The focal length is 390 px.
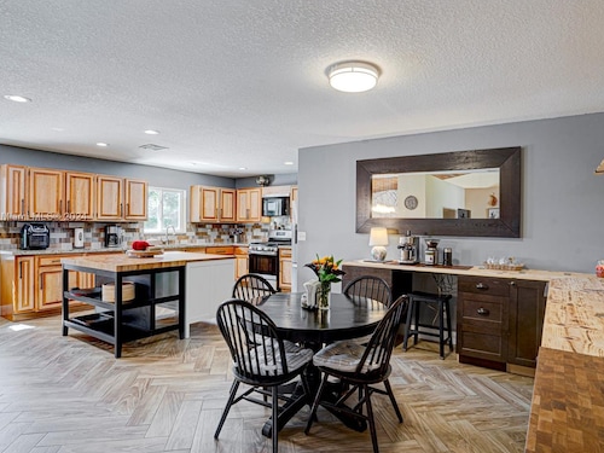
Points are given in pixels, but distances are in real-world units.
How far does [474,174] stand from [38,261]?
18.0 ft

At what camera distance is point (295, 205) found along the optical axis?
5.95m

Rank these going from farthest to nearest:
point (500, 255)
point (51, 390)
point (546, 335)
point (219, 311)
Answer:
point (500, 255), point (51, 390), point (219, 311), point (546, 335)

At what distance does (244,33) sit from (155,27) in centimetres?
47

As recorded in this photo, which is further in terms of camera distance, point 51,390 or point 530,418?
point 51,390

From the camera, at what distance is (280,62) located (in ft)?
8.09

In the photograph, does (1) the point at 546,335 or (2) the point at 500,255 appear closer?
(1) the point at 546,335

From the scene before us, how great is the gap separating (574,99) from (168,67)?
3150mm

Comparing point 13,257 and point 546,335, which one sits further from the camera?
point 13,257

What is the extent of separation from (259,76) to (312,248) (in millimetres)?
2786

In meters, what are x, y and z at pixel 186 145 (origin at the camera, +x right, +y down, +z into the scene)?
(-1.55, -1.10, 5.25)

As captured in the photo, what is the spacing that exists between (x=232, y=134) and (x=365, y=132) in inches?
61.2

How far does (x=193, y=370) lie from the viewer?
3.44 m

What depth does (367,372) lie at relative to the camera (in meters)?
2.23

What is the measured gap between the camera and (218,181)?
27.7 feet

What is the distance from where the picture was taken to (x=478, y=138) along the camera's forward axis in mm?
3923

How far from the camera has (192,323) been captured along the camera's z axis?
15.5ft

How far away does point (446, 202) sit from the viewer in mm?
4177

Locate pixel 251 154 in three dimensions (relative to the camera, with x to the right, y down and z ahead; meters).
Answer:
(-0.74, -1.08, 5.76)

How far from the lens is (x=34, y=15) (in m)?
1.99

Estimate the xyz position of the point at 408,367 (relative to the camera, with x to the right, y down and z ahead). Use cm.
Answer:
(97, 127, 346)

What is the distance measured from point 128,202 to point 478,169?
5.32 meters

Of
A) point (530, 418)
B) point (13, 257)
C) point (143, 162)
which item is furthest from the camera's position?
point (143, 162)
